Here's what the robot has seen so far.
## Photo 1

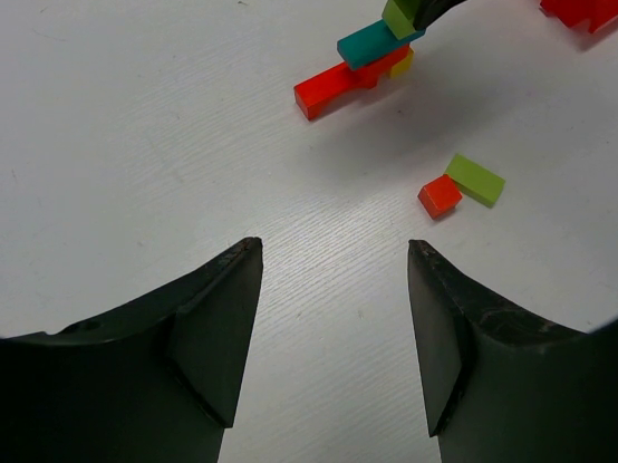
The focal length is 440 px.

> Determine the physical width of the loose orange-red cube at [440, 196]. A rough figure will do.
3 centimetres.
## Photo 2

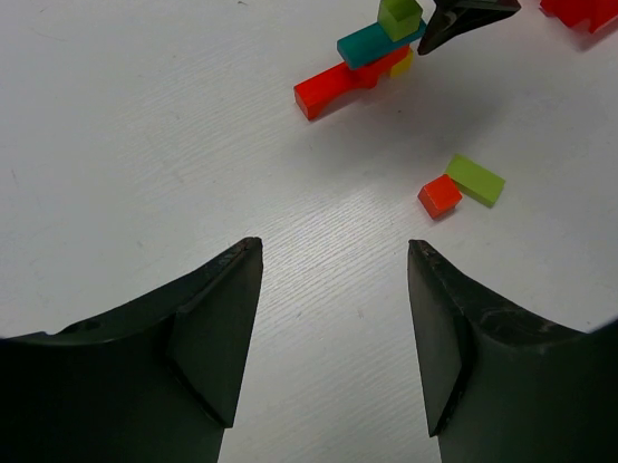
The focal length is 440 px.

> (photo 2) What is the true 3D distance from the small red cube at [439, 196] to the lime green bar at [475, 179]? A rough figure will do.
4 centimetres.
